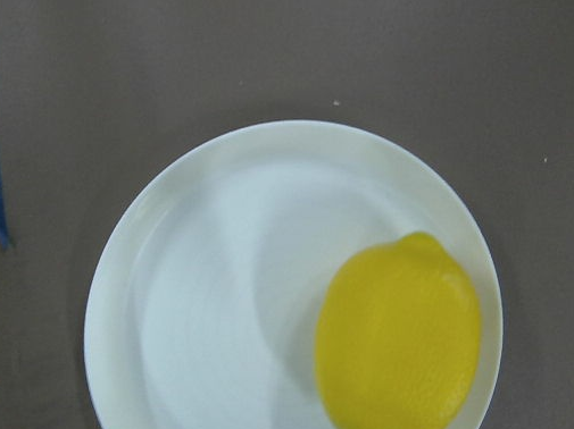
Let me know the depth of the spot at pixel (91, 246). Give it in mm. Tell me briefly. Close to 241 millimetres.
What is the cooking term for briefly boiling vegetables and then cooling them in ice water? Blanching
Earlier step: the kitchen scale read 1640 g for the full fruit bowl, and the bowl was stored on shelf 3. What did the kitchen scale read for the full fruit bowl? 1640 g
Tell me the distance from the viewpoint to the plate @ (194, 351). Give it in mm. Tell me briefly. The plate @ (194, 351) sits about 239 millimetres away.
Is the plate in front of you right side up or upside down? The plate is right side up.
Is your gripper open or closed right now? I can't tell, because my gripper isn't visible in this view.
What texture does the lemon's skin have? Finely dimpled
